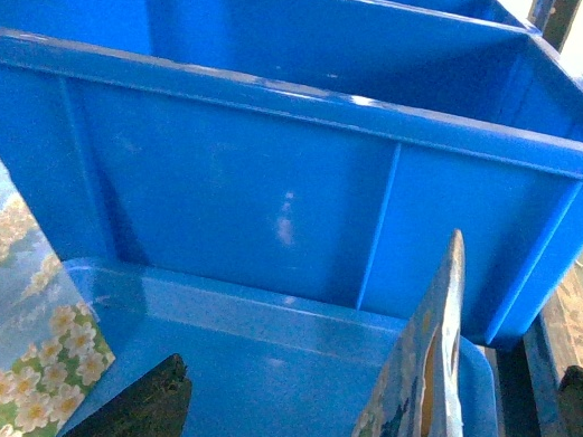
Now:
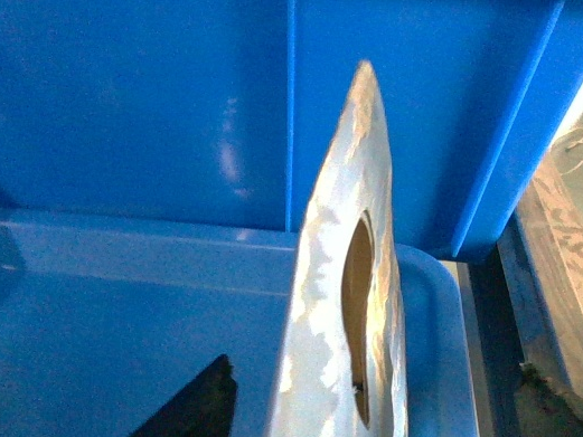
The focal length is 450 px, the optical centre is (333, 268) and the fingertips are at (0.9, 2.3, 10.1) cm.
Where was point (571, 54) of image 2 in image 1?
out of view
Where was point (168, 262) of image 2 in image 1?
[252, 320]
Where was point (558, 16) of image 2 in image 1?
[578, 191]
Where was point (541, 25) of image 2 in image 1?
[565, 195]
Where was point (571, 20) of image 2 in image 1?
out of view
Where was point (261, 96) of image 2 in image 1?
[354, 221]
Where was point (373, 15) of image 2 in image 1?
[443, 176]
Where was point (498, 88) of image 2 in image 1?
[531, 231]
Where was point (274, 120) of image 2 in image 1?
[361, 237]
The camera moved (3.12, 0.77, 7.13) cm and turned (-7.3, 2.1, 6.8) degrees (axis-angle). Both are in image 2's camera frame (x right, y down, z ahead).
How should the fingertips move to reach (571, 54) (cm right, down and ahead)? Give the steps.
Same point in image 1: out of view, so can't triangulate
Estimated depth ≈ 17.8 cm
Right of the camera ≈ 9.5 cm
Down from the camera ≈ -8.6 cm
Offset = (right, down, depth) - fingertips = (9.5, -8.6, 17.8) - (0.9, 2.3, 10.1) = (8.6, -10.9, 7.7) cm
Between the fingers? no
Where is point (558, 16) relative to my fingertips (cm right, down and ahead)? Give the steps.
Same point in image 1: (578, 191)
Lens distortion: small
Corrected for the turn = (578, 191) rotated by (7.3, -2.1, -6.8) degrees = (551, 104)
Shift in y = 104 - 16 = 88 px
Pixels from centre = 104 - 268 = -164 px
Depth = (focal length * move down - pixels from centre * move ahead) / shift = (450 * 0.77 - (-164) * 7.13) / 88 = (346.5 - (-1169.32)) / 88 = 1515.82 / 88 = 17.2 cm
Right of the camera = (x - centre x) * depth / focal length = (558 - 333) * 17.2 / 450 = 8.6 cm
Down from the camera = (y - centre y) * depth / focal length = (16 - 268) * 17.2 / 450 = -9.6 cm
Offset = (right, down, depth) - fingertips = (8.6, -9.6, 17.2) - (0.9, 2.3, 10.1) = (7.7, -11.9, 7.1) cm
Between the fingers? no
